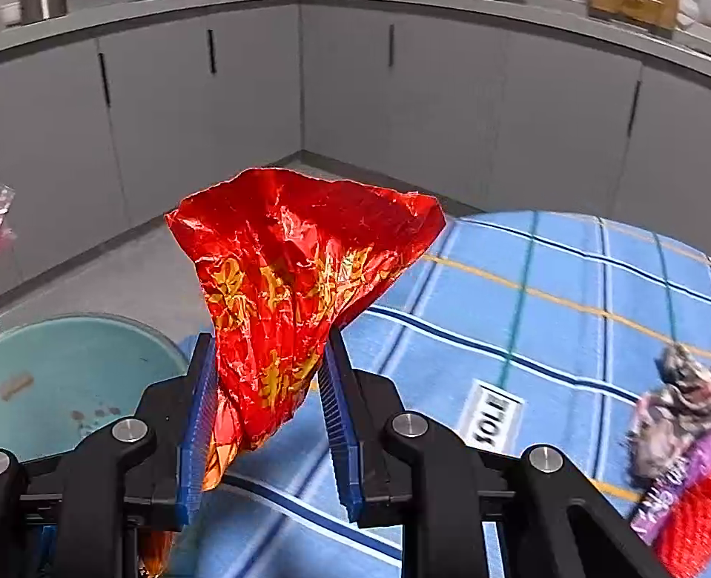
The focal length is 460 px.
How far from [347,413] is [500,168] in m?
1.485

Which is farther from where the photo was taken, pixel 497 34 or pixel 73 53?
pixel 497 34

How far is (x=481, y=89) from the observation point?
4.332 ft

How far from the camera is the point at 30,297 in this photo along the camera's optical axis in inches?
44.33

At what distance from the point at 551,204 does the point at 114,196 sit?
4.551 ft

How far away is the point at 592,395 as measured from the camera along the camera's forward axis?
0.286 meters

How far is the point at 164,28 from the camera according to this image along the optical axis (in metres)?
1.093

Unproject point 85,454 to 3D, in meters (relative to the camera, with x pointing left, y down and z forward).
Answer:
(0.044, 0.030, 0.065)

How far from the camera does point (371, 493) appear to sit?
70mm

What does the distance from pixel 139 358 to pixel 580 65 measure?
51.93 inches

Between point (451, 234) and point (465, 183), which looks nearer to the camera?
point (451, 234)

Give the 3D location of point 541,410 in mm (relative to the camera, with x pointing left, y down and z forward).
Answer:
(-124, 81, 277)

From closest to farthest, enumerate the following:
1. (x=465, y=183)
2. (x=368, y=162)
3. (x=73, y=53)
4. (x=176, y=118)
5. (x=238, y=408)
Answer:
(x=238, y=408), (x=73, y=53), (x=176, y=118), (x=465, y=183), (x=368, y=162)

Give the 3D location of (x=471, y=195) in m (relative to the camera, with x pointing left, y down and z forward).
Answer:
(-0.415, -0.313, 1.549)

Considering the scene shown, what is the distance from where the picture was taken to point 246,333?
112mm

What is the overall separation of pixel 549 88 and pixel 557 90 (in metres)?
0.027

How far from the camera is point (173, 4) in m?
1.060

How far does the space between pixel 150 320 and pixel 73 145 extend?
1.763 ft

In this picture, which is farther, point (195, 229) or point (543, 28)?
point (543, 28)

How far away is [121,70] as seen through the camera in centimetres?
104.7

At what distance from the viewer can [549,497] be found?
65mm

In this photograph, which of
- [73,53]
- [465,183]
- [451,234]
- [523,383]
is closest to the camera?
[523,383]

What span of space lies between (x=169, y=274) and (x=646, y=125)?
1.497 metres
